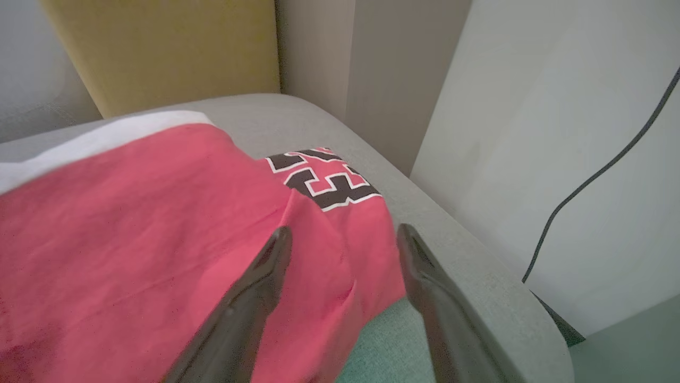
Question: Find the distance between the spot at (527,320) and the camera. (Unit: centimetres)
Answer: 20.4 centimetres

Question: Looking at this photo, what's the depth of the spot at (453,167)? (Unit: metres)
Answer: 0.522 metres

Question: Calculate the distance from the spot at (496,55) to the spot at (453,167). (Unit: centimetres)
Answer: 19.9 centimetres

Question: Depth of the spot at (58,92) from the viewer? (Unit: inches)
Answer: 16.1 inches

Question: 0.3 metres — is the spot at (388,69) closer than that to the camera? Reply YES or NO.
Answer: NO

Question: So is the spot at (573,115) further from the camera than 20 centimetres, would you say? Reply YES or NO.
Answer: YES

